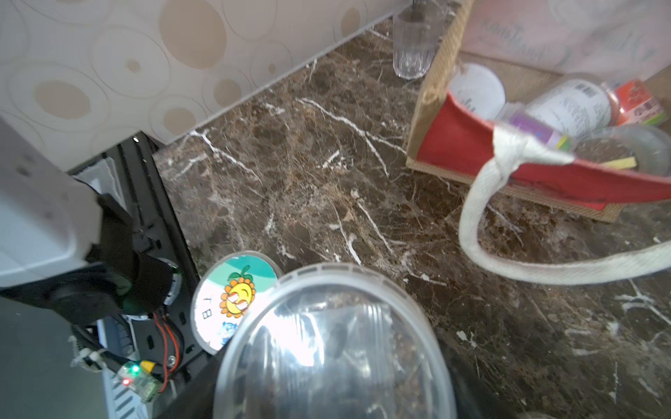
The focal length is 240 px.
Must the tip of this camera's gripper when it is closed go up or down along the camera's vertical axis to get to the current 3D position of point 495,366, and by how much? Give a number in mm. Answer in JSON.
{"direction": "down", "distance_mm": 97}

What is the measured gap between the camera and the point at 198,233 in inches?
13.37

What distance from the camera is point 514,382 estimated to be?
226 millimetres

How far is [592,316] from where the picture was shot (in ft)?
0.797

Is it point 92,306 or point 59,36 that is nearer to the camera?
point 92,306

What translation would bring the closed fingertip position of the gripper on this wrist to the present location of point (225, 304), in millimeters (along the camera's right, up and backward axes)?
(-95, -28, -109)

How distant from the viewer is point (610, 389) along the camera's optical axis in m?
0.217

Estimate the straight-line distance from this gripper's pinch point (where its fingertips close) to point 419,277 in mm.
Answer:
211

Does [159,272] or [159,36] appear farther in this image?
[159,36]

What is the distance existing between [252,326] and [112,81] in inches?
20.12

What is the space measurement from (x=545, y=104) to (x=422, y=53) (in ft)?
0.742

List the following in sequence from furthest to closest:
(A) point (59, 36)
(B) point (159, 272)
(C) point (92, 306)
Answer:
(A) point (59, 36), (B) point (159, 272), (C) point (92, 306)

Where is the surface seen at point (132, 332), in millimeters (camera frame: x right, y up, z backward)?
(-239, -138, -278)

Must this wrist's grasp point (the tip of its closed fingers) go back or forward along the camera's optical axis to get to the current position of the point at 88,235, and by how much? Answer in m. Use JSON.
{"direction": "forward", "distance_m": 0.088}

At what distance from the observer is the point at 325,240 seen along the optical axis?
0.313 metres

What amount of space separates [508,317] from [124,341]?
43.7 centimetres

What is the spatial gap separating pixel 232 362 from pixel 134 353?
30.5 centimetres

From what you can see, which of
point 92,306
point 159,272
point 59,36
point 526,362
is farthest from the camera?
point 59,36

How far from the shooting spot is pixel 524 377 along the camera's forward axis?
0.747 feet

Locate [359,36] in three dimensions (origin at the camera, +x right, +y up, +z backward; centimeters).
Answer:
(5.7, 35.3, -51.7)

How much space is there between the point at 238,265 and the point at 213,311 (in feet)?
0.133

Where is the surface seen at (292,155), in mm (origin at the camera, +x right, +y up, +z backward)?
(-68, 80, -384)

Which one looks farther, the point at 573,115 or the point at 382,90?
the point at 382,90

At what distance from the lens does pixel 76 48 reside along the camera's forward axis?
0.337 m

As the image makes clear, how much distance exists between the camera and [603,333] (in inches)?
9.29

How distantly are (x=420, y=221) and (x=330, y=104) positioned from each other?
0.846ft

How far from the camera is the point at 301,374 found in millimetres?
70
